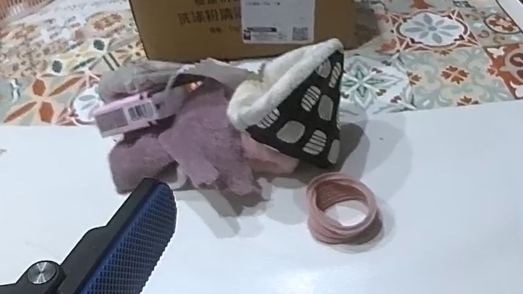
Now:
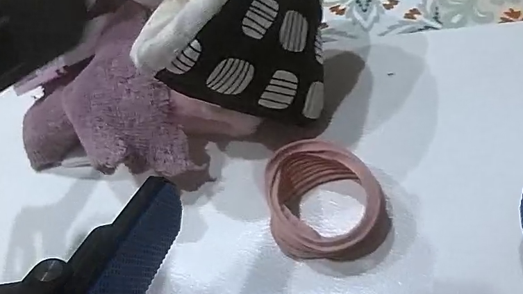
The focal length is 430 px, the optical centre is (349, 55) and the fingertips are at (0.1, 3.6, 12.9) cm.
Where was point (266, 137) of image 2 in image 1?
[299, 175]
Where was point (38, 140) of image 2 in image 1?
[129, 170]
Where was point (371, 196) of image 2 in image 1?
[370, 208]
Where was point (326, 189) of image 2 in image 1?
[340, 205]
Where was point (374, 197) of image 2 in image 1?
[372, 208]
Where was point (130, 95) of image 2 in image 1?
[217, 141]
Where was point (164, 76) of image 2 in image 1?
[252, 129]
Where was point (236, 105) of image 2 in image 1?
[289, 151]
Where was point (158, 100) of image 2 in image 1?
[235, 145]
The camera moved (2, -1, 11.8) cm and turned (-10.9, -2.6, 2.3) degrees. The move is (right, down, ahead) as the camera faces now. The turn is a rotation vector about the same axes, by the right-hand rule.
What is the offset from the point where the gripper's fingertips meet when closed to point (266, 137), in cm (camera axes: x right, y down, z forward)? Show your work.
Same point in image 1: (299, 175)
Lens distortion: small
Corrected for the turn = (299, 175) rotated by (10.9, 2.6, -2.3) degrees = (323, 91)
Parallax in x = 323 - 266 = 57 px
Pixels from centre = 323 - 349 = -26 px
Depth = (focal length * move right - pixels from centre * move ahead) / parallax = (430 * 2 - (-26) * 11.8) / 57 = (860 - (-306.8)) / 57 = 1166.8 / 57 = 20.5 cm
Right of the camera ~ -4.1 cm
Down from the camera ~ 4.1 cm
Offset = (right, down, depth) - fingertips = (-4.1, 4.1, 20.5) - (0.1, 3.6, 12.9) = (-4.2, 0.5, 7.6) cm
Between the fingers? no
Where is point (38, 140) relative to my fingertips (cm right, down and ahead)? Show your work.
Same point in image 1: (129, 170)
Lens distortion: too large to triangulate
Depth by eye ~ 18.3 cm
Right of the camera ~ -16.7 cm
Down from the camera ~ 4.6 cm
Offset = (right, down, depth) - fingertips = (-16.7, 4.6, 18.3) - (0.1, 3.6, 12.9) = (-16.8, 1.0, 5.4) cm
Between the fingers? no
